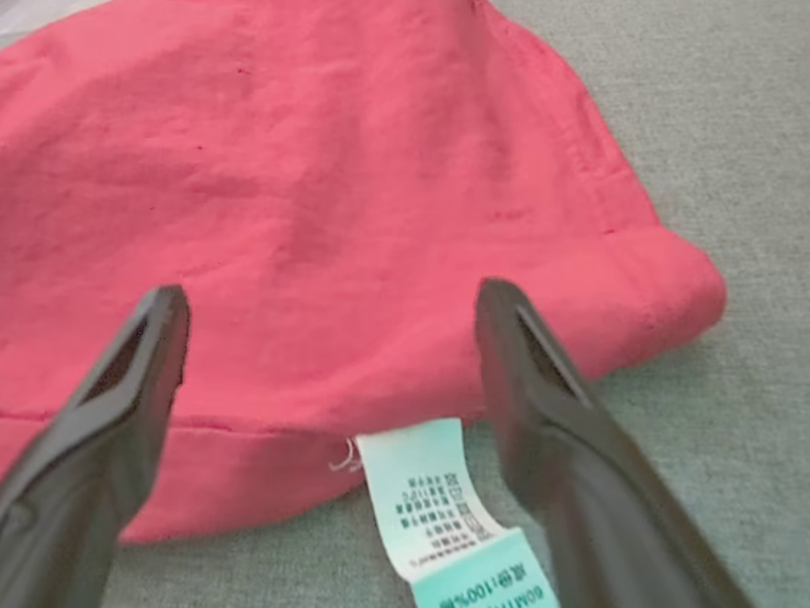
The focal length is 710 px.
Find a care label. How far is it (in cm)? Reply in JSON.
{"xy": [464, 559], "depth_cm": 13.4}
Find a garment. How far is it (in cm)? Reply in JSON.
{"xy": [292, 135], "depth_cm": 21.8}
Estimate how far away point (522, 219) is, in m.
0.202
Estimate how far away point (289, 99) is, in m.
0.231
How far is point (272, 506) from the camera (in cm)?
15.2
